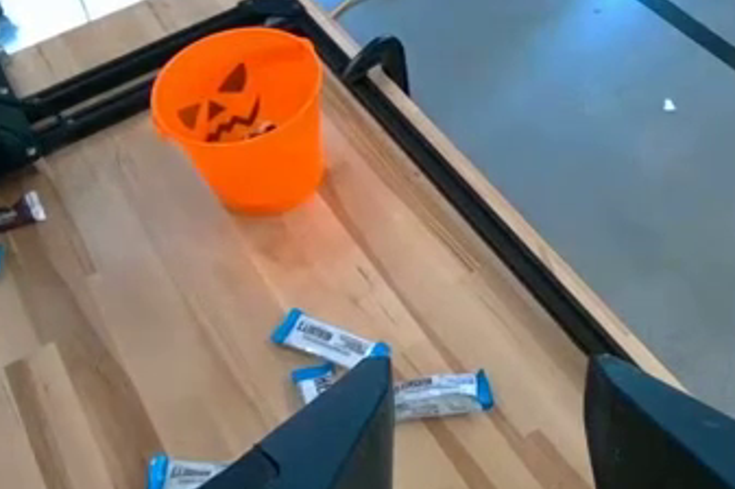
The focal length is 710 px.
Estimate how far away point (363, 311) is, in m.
0.61
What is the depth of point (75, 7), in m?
2.28
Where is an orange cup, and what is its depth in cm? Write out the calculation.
Location: (236, 88)
Opposite edges: (235, 29), (239, 210)
Size in pixels = √((239 - 235)² + (210 - 29)²) = 181 px
Physical size ≈ 16.8 cm
Distance = focal length × physical size / size in pixels = 710 × 16.8 / 181 = 65.9 cm
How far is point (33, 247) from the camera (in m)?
0.66
